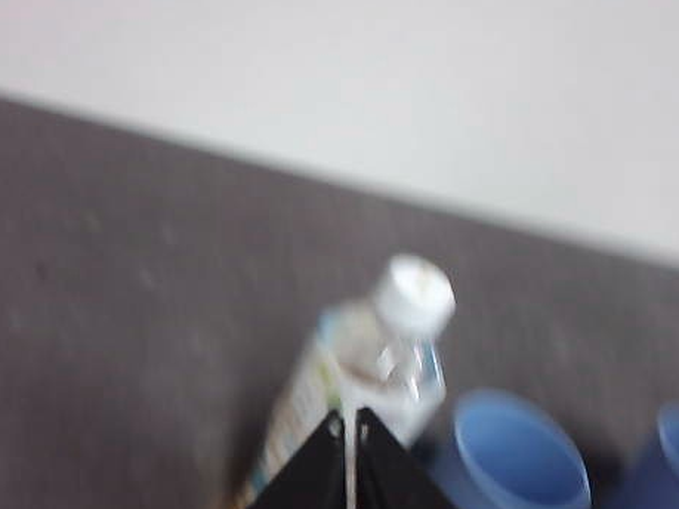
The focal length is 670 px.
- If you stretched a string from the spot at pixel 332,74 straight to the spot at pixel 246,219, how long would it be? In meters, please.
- 0.185 m.
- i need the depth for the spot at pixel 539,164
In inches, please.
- 32.7 in.
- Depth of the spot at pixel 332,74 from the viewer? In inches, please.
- 28.7 in.
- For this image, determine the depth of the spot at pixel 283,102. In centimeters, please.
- 73.9 cm.
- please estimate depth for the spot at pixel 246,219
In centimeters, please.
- 68.7 cm.
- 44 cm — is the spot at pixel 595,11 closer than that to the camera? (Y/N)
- N.
